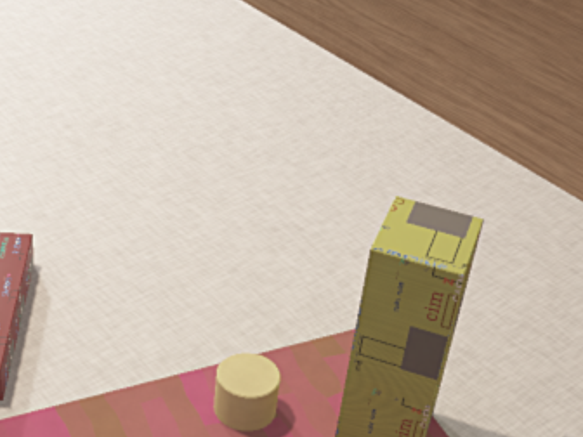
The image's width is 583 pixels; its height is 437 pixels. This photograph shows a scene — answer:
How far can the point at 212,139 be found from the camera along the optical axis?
4.225 feet

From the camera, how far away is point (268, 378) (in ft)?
3.033

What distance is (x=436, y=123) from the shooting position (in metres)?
1.364

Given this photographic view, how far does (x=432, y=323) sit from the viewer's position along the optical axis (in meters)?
0.825

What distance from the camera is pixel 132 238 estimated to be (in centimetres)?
112.5

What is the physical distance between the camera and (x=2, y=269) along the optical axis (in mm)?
1007

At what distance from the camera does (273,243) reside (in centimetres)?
114.2

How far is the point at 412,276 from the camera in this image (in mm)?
808

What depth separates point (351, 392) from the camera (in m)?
0.889
